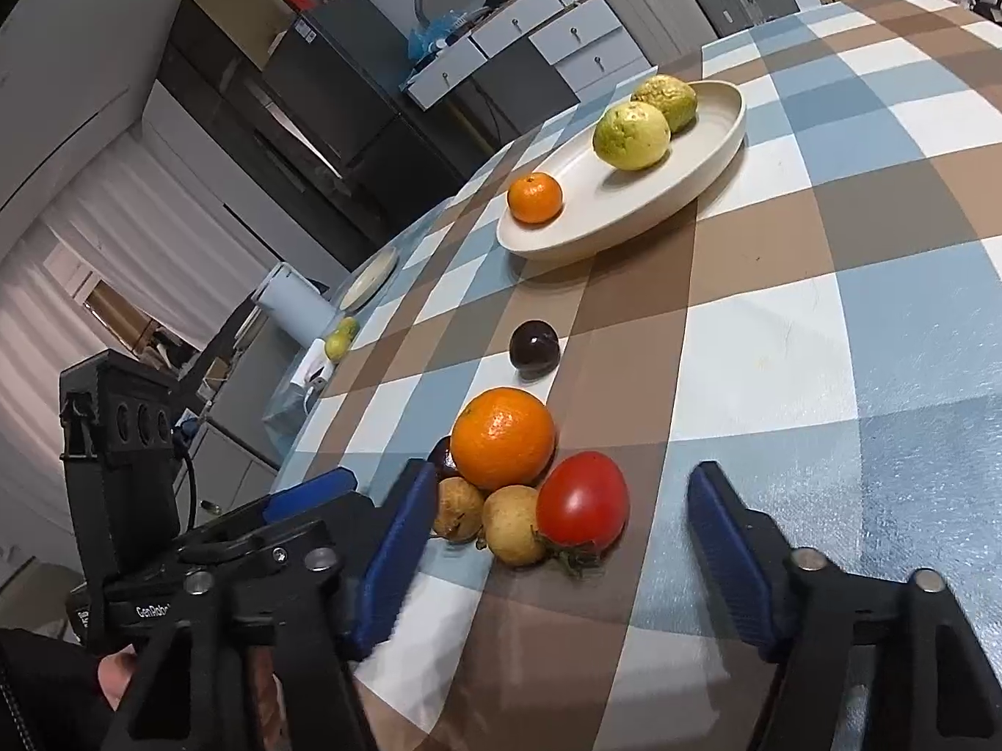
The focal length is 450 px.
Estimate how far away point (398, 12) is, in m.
1.788
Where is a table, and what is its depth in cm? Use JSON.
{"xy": [908, 320], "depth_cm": 11.8}
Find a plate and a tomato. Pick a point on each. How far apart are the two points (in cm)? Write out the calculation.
Plate: at (688, 196), depth ≈ 21.6 cm
Tomato: at (583, 498), depth ≈ 12.9 cm
Offset in the image plane ≈ 13.9 cm
Depth offset = 21.6 − 12.9 = 8.7 cm
Straight-line distance = √(offset in the image plane² + depth offset²) = √(13.9² + 8.7²) = 16.4 cm
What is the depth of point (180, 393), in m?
1.170
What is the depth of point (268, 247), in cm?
287.3
